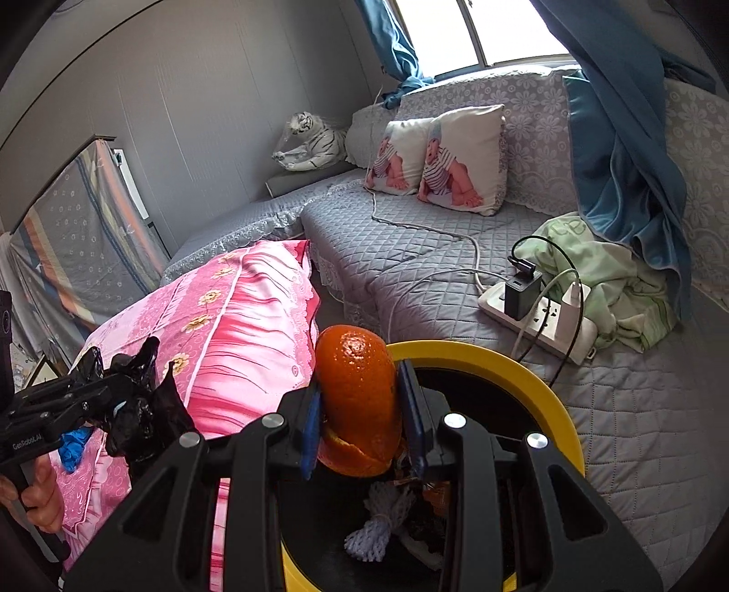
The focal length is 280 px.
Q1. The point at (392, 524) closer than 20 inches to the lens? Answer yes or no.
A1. Yes.

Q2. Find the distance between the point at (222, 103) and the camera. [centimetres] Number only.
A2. 171

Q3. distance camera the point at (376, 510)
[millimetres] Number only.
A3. 270

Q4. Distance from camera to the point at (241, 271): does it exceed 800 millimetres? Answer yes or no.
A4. No.

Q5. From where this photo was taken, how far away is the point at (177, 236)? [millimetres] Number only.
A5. 2076

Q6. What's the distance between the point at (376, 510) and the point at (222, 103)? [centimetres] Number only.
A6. 266

